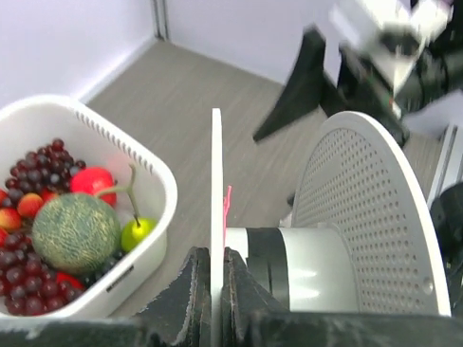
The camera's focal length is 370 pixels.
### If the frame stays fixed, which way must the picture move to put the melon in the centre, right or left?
right

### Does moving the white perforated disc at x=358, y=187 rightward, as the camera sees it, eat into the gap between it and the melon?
no

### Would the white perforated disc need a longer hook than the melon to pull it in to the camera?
no

